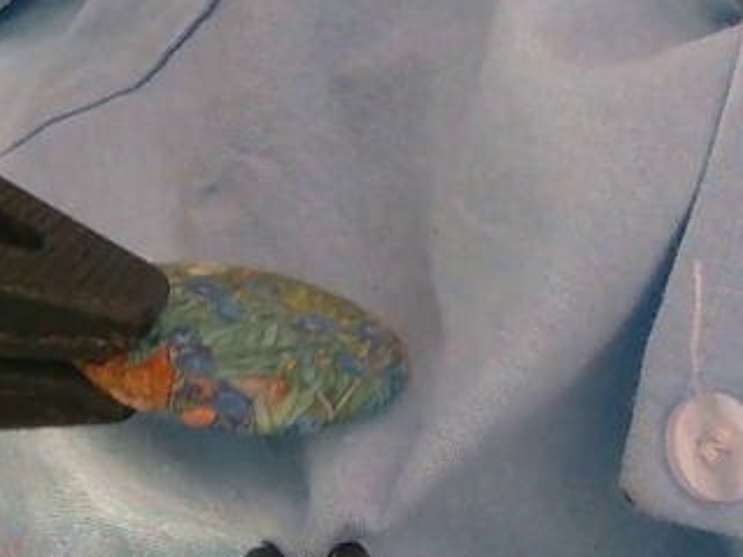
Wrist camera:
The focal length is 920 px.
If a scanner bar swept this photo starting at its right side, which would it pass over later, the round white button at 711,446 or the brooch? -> The brooch.
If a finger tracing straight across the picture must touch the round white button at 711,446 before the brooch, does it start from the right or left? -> Right.
